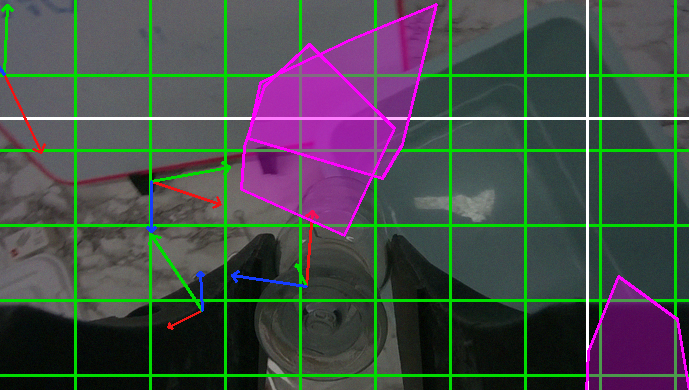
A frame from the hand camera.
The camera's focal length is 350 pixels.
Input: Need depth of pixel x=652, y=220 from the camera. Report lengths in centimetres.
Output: about 25.8 centimeters
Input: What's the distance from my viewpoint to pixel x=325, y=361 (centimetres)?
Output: about 10.1 centimeters
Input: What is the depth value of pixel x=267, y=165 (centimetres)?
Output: about 37.6 centimeters
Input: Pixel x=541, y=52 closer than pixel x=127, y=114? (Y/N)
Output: Y
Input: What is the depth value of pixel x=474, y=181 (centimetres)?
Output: about 37.6 centimeters
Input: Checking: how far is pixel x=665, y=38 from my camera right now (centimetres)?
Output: about 36.4 centimeters
